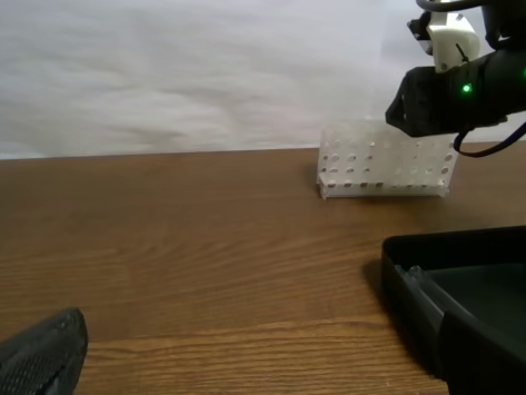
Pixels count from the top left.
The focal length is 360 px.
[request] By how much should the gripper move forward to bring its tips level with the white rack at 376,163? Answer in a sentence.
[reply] The forward offset of the white rack at 376,163 from the gripper's fingertips along the gripper's pointing direction is 38.8 centimetres.
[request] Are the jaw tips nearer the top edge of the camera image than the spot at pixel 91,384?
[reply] Yes.
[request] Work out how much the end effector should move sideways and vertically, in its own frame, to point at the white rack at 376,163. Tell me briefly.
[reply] Shift 13.1 centimetres to the right and 9.9 centimetres down.
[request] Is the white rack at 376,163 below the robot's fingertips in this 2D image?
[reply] No.
